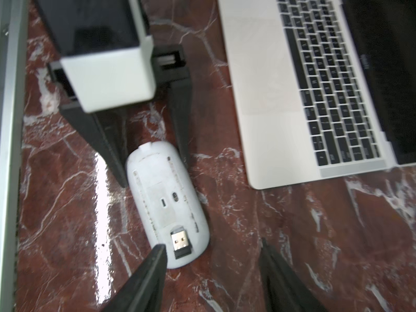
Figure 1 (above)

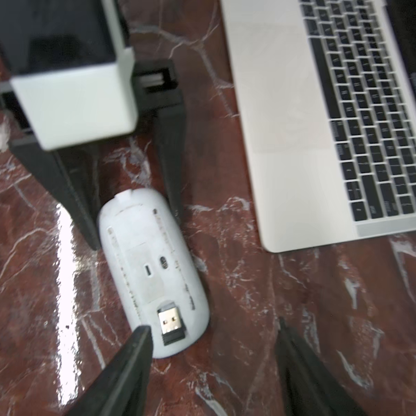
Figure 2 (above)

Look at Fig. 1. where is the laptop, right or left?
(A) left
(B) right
(B) right
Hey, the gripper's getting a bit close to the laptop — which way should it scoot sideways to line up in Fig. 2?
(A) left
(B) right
(B) right
